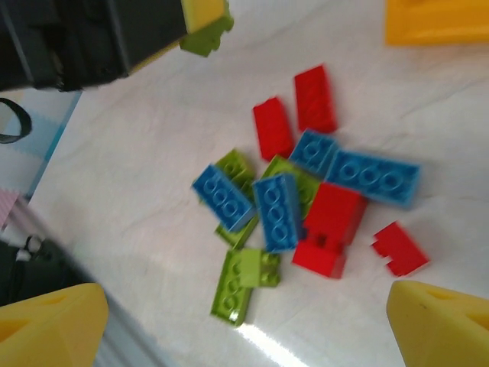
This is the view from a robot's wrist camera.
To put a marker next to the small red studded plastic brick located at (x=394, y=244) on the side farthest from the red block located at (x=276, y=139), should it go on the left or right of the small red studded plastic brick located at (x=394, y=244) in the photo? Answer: Right
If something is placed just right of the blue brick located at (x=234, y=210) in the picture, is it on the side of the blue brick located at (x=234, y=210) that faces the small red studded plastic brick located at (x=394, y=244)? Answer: Yes
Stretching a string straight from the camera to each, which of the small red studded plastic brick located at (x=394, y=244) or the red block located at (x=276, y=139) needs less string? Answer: The small red studded plastic brick
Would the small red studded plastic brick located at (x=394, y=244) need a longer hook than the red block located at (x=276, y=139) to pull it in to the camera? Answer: No
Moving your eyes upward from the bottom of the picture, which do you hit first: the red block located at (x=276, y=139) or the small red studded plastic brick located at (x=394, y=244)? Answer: The small red studded plastic brick
